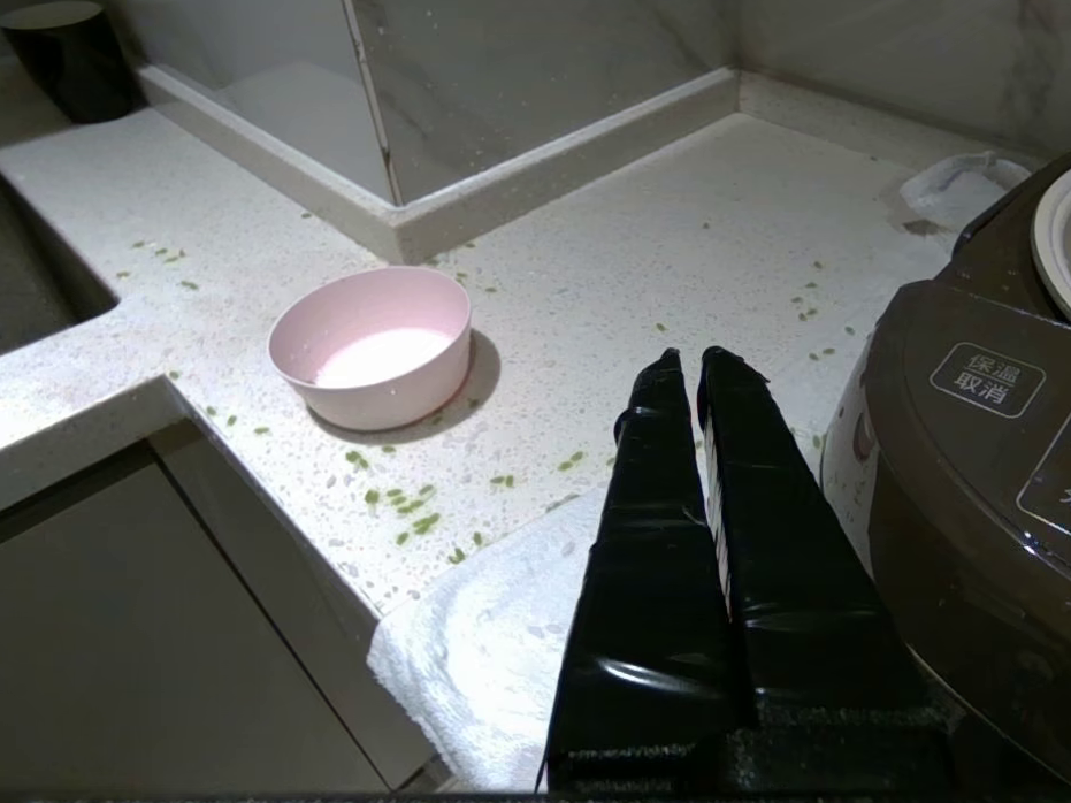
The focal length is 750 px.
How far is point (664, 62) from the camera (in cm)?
70.1
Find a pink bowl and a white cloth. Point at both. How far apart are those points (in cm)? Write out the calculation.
Pink bowl: pixel (368, 342), depth ≈ 50.5 cm
White cloth: pixel (471, 643), depth ≈ 34.3 cm
Offset across the image ≈ 18.7 cm
Depth offset = 50.5 - 34.3 = 16.2 cm
Total distance = sqrt(offset across the image^2 + depth offset^2) = sqrt(18.7^2 + 16.2^2) = 24.7 cm
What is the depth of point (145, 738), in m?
0.650
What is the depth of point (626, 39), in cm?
65.3
